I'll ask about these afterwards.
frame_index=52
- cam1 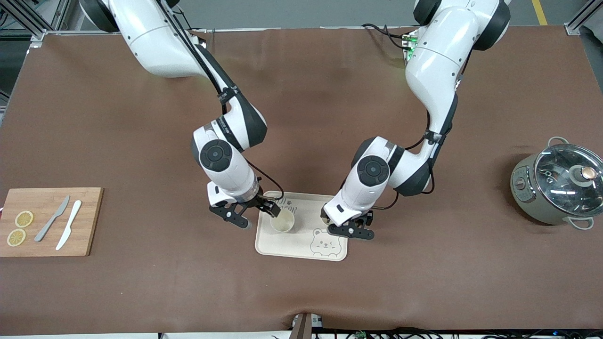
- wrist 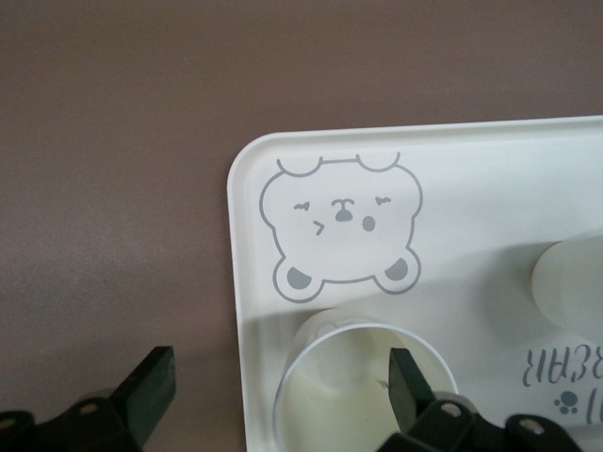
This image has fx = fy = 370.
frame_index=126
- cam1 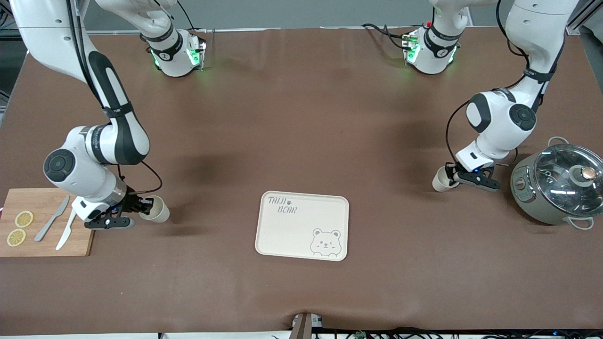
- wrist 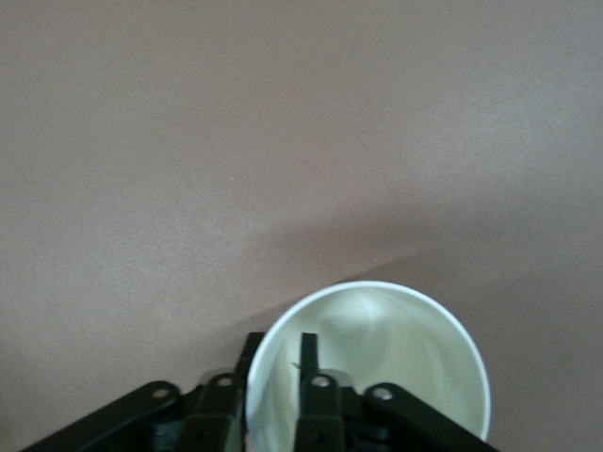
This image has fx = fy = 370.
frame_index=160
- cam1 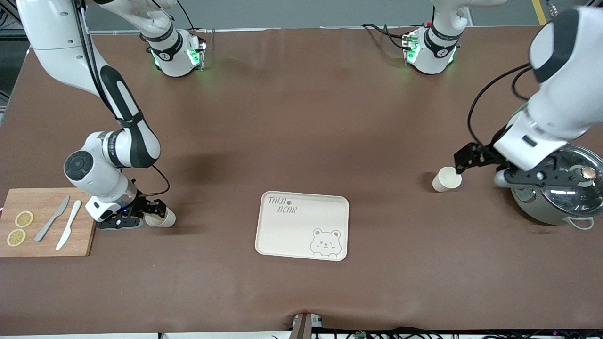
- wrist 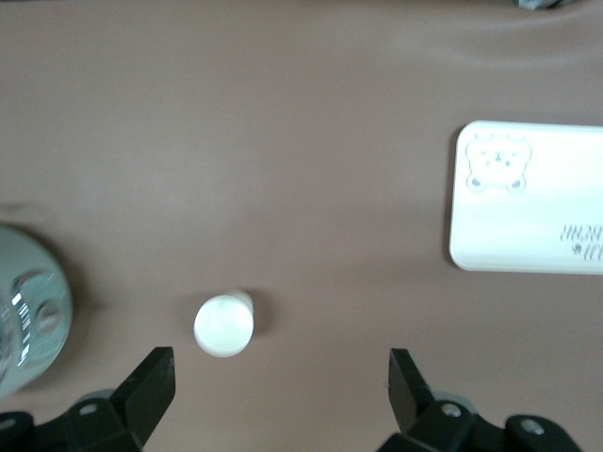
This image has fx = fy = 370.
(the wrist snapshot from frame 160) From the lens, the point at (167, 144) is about 54.1 cm away.
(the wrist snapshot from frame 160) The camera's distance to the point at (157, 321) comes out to 56.3 cm.
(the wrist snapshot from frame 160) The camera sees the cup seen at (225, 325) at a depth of 48.9 cm.
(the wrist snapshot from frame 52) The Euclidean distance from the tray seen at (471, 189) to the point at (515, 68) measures 8.8 cm.
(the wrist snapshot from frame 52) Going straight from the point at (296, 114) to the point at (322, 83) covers 2.7 cm.
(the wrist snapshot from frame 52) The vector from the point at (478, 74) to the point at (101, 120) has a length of 24.5 cm.
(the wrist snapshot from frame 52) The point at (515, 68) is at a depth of 24.2 cm.
